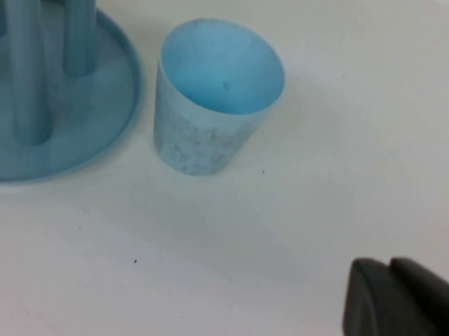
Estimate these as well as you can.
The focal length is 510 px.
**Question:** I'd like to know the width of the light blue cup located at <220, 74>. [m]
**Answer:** roughly 0.07 m

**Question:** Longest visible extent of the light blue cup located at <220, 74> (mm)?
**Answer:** roughly 100 mm

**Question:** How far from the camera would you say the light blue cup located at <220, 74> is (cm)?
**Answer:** roughly 35 cm

